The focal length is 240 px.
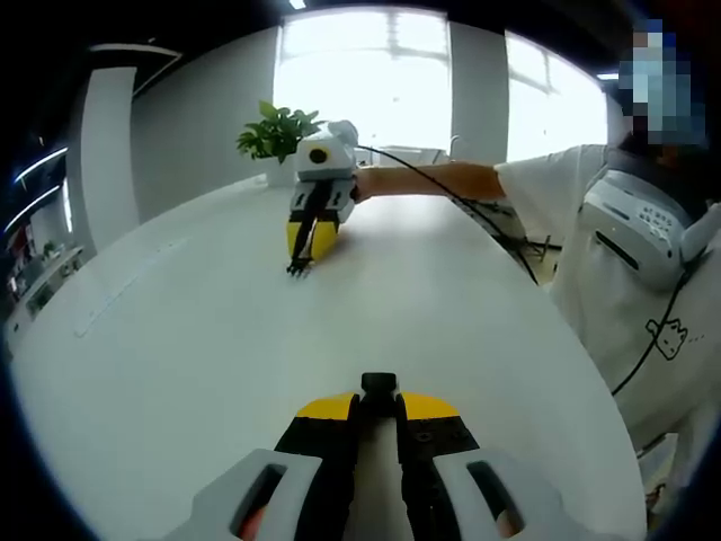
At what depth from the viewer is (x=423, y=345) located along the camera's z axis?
17.1 centimetres

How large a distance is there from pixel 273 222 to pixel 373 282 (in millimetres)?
290

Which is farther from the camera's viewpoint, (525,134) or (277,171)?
(525,134)

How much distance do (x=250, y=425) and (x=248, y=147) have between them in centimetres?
101.7

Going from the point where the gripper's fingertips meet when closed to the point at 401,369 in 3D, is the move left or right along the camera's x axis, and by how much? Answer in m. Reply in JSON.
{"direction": "right", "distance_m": 0.023}

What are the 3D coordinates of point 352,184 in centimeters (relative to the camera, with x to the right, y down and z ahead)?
(-2.7, -13.9, 31.7)

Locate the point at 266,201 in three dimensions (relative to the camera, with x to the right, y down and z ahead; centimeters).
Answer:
(-30.3, -23.7, 61.6)

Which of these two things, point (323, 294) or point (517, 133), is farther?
point (517, 133)

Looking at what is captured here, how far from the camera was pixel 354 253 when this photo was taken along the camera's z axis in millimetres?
304

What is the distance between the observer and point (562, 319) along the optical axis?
187 millimetres

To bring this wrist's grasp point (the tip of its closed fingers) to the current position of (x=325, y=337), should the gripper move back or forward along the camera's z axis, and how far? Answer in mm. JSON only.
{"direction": "forward", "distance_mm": 54}

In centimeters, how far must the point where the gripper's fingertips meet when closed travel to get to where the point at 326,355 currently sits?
4.8

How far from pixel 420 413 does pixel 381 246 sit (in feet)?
0.852

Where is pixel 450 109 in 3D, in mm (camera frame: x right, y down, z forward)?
(775, -1694, 1789)

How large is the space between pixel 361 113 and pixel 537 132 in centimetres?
192.0

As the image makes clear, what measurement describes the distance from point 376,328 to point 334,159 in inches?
9.04

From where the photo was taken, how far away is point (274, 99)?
171.7cm

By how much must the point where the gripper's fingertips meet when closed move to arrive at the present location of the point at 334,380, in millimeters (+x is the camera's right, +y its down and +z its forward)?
(-21, 13, 20)

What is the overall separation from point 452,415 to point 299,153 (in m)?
0.328

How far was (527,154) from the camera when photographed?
1887 mm

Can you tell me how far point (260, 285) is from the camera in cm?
23.9

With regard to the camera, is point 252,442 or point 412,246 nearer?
point 252,442

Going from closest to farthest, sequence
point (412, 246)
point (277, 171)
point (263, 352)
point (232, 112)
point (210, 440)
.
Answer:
1. point (210, 440)
2. point (263, 352)
3. point (412, 246)
4. point (277, 171)
5. point (232, 112)

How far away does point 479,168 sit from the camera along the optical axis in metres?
0.345

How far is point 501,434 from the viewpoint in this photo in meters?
0.104

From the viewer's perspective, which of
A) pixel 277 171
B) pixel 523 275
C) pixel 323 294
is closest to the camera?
pixel 323 294

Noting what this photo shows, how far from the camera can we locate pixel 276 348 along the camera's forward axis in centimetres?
16.5
